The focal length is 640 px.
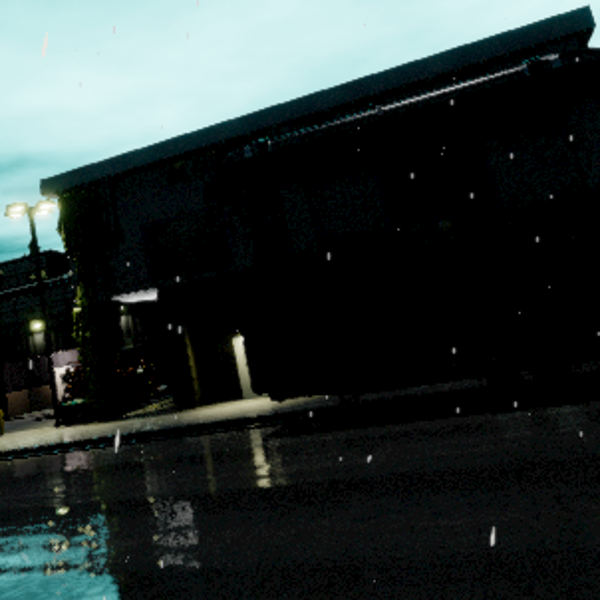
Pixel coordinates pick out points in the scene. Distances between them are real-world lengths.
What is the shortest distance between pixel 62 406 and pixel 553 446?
20964 millimetres

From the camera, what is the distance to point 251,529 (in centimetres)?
1021

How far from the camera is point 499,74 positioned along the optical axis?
20.9 m

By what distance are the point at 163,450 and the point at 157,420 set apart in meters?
5.26

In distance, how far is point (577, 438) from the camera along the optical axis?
40.9 ft

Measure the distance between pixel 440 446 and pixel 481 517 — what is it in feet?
14.5

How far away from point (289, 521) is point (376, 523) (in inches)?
56.5

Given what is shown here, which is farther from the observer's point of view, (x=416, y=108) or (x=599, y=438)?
(x=416, y=108)

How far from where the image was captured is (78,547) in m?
10.7

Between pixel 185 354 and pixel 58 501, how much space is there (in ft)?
37.6

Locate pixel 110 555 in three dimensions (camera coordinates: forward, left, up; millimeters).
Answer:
(10035, 2963, -3788)

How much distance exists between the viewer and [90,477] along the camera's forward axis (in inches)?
647

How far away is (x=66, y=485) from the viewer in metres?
15.9

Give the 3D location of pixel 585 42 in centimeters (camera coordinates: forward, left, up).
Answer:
(2202, -955, 890)

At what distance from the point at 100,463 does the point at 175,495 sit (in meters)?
6.11

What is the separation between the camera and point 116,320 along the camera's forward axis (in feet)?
95.6

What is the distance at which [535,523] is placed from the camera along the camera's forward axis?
8706mm

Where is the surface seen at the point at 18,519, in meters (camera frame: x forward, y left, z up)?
(13.26, 5.88, -4.44)

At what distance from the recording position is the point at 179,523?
1113 cm
